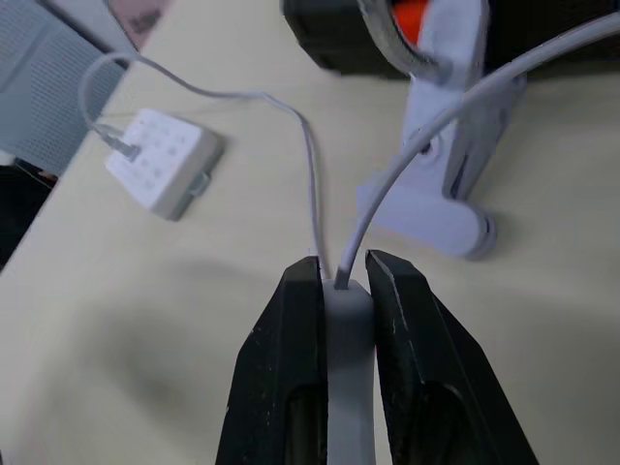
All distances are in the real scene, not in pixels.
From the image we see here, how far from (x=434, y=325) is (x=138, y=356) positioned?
0.928 ft

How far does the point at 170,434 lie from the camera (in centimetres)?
24.1

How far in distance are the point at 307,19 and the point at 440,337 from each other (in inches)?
8.93

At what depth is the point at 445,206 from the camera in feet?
0.580

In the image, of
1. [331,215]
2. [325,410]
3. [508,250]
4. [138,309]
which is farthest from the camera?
[138,309]

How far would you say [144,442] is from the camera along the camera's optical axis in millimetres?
251

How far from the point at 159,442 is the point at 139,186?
21.3 cm

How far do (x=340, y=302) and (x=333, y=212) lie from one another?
0.511 ft

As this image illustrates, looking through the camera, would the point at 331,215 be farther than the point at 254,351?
Yes

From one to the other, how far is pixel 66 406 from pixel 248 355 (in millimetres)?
343

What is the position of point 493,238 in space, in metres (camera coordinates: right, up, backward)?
(0.086, -0.003, -0.173)

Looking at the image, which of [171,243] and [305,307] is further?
[171,243]

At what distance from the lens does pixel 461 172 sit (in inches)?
7.21

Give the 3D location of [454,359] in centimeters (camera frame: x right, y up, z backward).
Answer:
(2.5, -2.1, -6.2)

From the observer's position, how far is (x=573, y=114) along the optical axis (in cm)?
17.8

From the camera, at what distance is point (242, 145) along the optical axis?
12.92 inches

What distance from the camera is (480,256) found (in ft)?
0.574

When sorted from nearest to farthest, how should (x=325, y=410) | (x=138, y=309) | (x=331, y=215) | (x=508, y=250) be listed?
(x=325, y=410) → (x=508, y=250) → (x=331, y=215) → (x=138, y=309)

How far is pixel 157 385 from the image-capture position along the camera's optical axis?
266mm

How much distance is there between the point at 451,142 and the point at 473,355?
13.0 centimetres

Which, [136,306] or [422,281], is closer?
[422,281]

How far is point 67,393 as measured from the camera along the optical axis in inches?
12.92

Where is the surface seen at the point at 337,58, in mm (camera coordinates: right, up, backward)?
(23, 120, -263)
